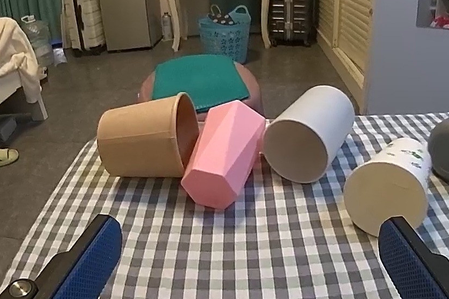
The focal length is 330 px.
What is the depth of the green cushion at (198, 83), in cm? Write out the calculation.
True span ~ 19.3 cm
Edge pixels: (153, 83), (244, 83)
Span in pixels = 244 - 153 = 91 px
Distance from the camera = focal length * true span / span in pixels = 330 * 19.3 / 91 = 70.0 cm
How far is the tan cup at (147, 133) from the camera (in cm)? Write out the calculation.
True span ~ 7.3 cm
Edge pixels: (140, 103), (157, 176)
Span in pixels = sqrt((157 - 140)**2 + (176 - 103)**2) = 75 px
Distance from the camera = focal length * true span / span in pixels = 330 * 7.3 / 75 = 32.1 cm
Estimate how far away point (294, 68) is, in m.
2.05
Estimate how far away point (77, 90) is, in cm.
190.6
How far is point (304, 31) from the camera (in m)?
2.40
